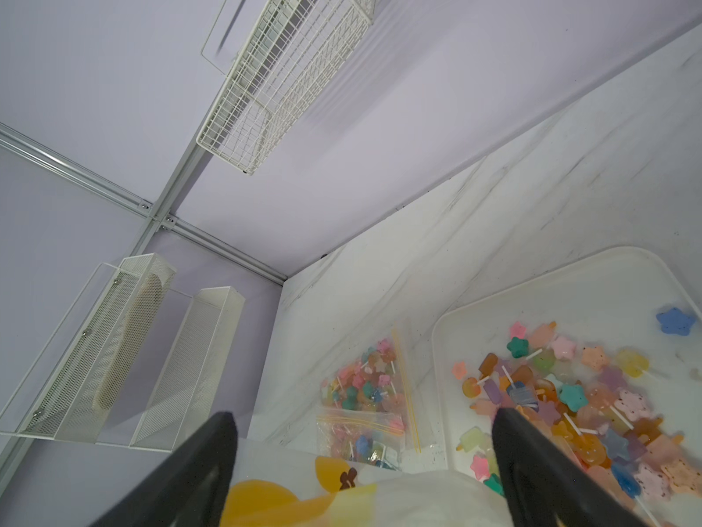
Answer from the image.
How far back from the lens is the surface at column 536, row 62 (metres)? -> 0.439 metres
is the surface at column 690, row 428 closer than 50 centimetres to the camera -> yep
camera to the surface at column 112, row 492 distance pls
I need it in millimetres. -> 587 millimetres
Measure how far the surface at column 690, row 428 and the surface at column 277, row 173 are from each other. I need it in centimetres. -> 68.9 centimetres
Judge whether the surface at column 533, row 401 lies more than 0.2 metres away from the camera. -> yep
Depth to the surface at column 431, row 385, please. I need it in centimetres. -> 42.4 centimetres
